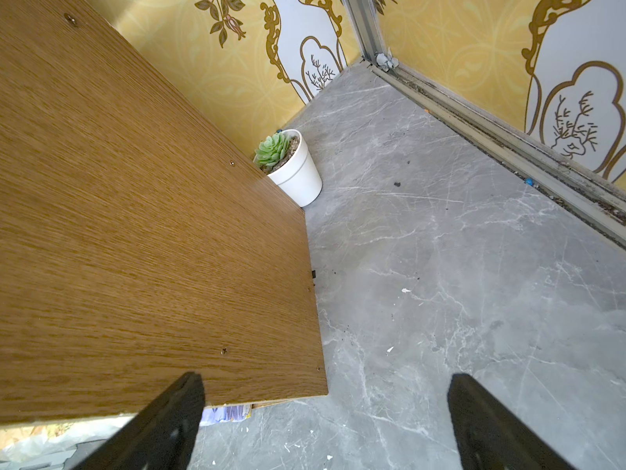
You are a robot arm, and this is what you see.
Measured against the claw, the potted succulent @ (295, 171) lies left.
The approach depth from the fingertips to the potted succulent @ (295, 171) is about 33cm.
